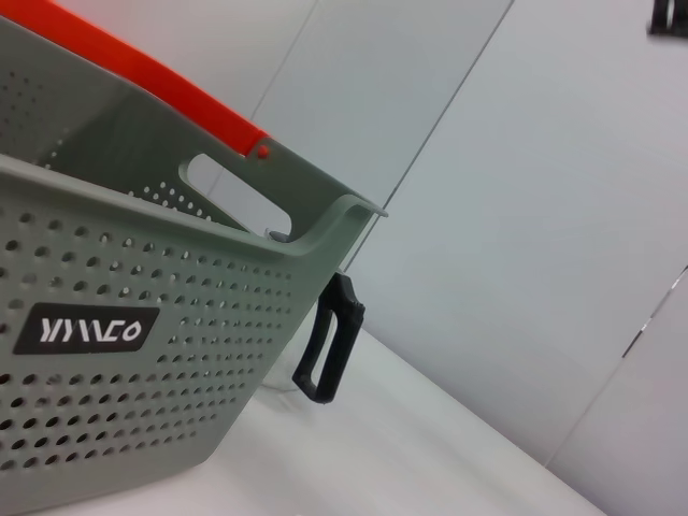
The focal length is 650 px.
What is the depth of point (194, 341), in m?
0.304
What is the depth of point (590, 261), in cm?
86.2
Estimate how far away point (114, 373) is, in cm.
27.3
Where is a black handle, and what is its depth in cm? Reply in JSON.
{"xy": [338, 300], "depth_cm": 54.6}
